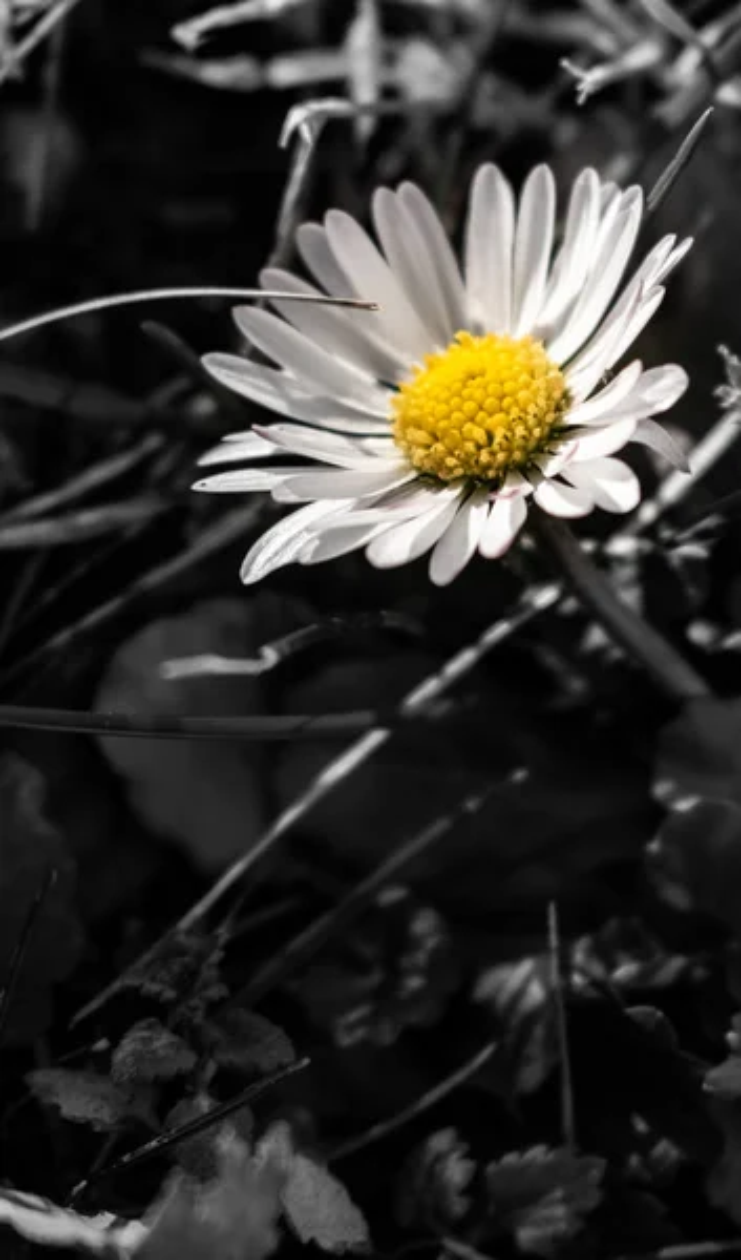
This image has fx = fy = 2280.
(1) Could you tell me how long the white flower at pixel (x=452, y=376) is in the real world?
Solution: 2.5 cm
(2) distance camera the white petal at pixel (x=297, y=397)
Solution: 10.8 cm
